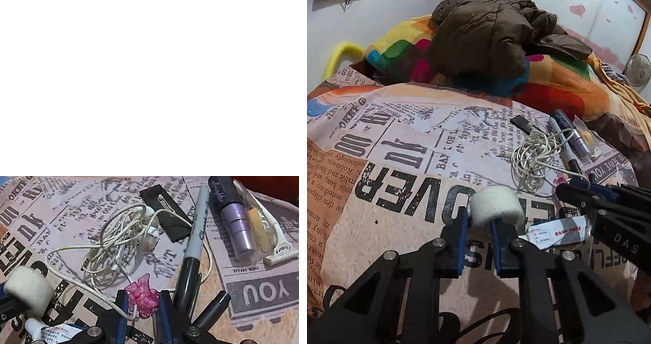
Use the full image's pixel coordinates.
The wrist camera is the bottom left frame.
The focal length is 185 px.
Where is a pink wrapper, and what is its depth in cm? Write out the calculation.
Pixel: (143, 295)
Edge pixels: (135, 281), (151, 315)
Size in the image = √((151 − 135)² + (315 − 281)²) = 38 px
Real size ≈ 2.7 cm
Distance = focal length × real size ÷ size in the image = 185 × 2.7 ÷ 38 = 13.1 cm
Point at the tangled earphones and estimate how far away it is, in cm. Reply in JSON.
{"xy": [122, 239], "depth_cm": 16.0}
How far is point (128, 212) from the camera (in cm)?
17.0
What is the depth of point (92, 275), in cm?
14.6
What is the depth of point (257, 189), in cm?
22.1
